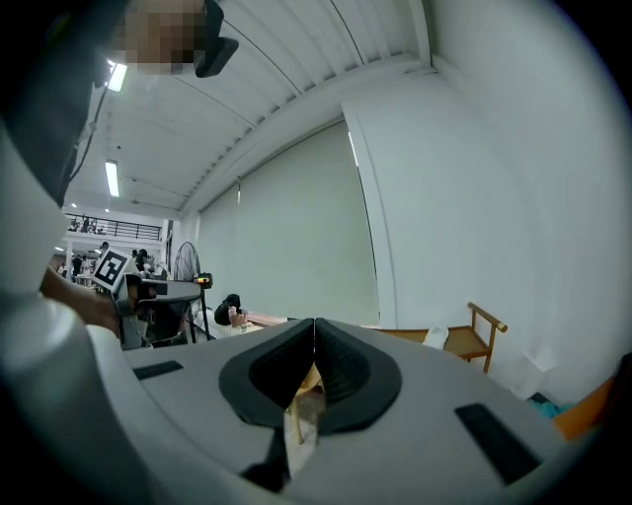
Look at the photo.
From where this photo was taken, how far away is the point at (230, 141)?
Depth: 159.9 centimetres.

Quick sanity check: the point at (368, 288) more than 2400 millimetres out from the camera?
no

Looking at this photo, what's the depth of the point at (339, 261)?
Maybe 112.3 centimetres.

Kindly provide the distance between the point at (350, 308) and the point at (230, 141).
About 242.6 centimetres, straight-line.

